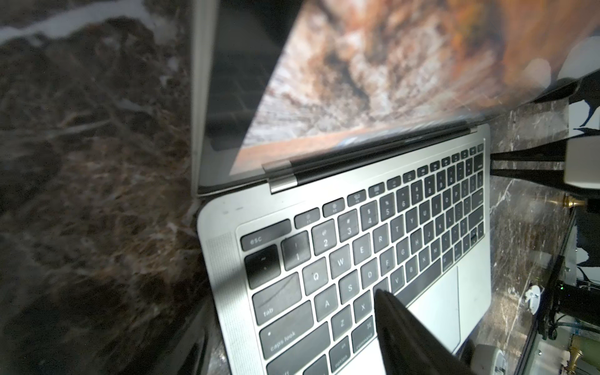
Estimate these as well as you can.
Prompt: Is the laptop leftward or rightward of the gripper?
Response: right

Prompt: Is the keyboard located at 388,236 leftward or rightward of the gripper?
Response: right

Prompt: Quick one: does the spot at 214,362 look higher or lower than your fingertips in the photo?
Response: lower

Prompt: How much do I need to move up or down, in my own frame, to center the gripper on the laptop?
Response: up by 1.2 inches

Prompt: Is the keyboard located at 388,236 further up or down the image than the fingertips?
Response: up

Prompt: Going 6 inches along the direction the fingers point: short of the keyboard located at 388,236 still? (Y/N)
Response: N

